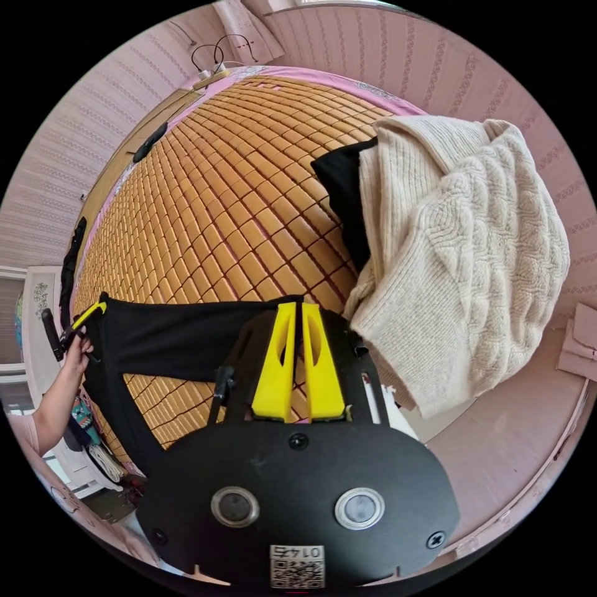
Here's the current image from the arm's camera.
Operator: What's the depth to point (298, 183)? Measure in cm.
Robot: 14.9 cm.
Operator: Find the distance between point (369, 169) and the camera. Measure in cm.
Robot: 7.6 cm.
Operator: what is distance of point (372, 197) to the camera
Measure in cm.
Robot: 7.9 cm.
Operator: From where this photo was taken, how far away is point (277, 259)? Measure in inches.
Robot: 5.9 in.
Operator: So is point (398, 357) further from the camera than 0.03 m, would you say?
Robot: Yes.
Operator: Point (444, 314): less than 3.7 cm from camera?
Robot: No.
